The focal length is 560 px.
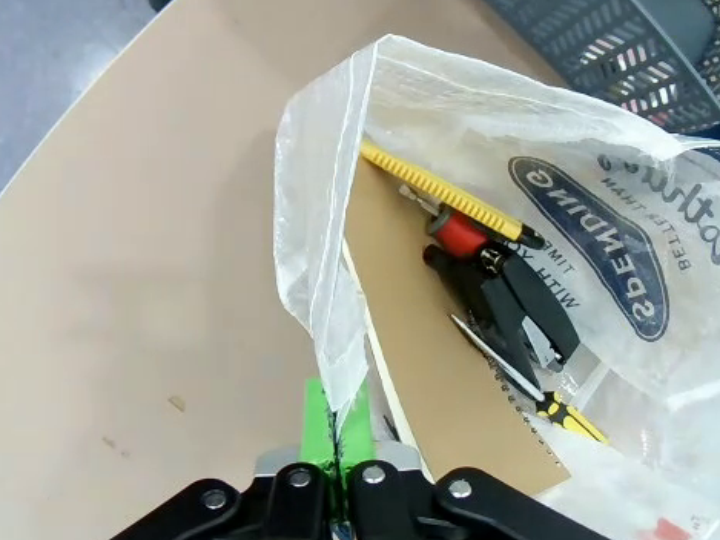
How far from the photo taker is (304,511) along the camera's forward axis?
3.70 inches

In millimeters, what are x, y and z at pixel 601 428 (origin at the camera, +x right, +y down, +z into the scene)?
(170, 112, 357)

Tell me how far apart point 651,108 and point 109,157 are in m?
0.386

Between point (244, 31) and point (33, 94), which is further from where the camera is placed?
point (33, 94)

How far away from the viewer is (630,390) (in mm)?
347

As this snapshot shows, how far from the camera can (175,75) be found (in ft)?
1.139

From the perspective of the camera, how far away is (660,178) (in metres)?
0.253

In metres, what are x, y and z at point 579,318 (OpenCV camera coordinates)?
(0.143, 0.032, 0.344)

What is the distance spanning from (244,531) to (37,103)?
1.345 meters

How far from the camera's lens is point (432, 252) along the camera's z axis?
340 millimetres

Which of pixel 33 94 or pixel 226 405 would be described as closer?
pixel 226 405

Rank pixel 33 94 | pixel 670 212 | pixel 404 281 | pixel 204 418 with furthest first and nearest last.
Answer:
pixel 33 94 → pixel 204 418 → pixel 404 281 → pixel 670 212

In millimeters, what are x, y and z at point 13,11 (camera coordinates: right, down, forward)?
(-873, -649, 1103)

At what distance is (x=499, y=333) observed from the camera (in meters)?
0.327

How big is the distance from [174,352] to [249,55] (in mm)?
207

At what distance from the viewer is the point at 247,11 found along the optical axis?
353 millimetres

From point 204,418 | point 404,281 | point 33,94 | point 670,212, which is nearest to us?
point 670,212

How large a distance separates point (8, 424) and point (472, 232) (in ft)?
1.135

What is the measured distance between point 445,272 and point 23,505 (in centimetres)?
35.2

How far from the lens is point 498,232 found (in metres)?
0.312

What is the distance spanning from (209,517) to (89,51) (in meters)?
1.332

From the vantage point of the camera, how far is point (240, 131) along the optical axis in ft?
1.173
